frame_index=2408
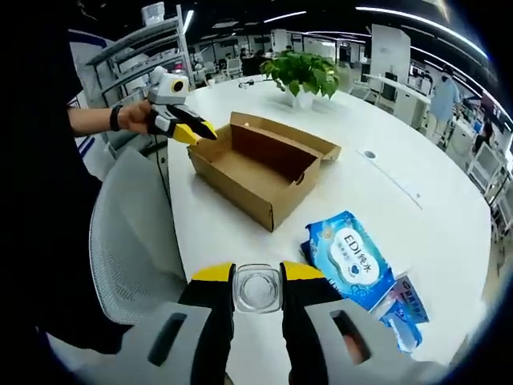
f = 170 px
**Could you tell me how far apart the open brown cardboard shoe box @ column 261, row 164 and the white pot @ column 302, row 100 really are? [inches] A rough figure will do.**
It comes to 19 inches.

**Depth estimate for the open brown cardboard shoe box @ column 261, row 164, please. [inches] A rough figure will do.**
It's about 18 inches away.

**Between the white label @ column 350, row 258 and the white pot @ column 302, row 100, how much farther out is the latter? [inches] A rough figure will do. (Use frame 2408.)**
The white pot @ column 302, row 100 is 19 inches farther back.

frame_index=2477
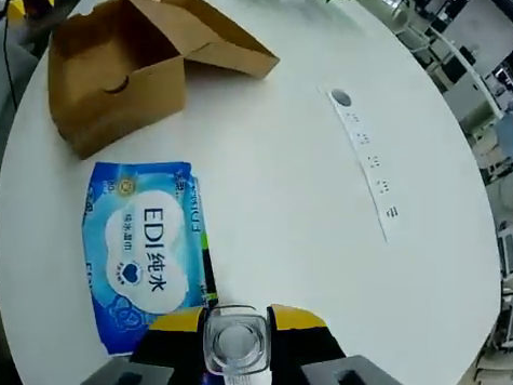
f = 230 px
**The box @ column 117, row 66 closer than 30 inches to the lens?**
Yes

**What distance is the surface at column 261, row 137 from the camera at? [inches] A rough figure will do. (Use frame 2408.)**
I'd estimate 16 inches.

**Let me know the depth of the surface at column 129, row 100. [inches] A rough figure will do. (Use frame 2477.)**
8 inches or so.

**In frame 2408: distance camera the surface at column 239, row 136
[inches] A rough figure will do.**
About 19 inches from the camera.

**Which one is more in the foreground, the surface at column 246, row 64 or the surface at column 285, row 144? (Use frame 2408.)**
The surface at column 285, row 144 is closer to the camera.

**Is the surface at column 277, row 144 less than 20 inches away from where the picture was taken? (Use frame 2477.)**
Yes

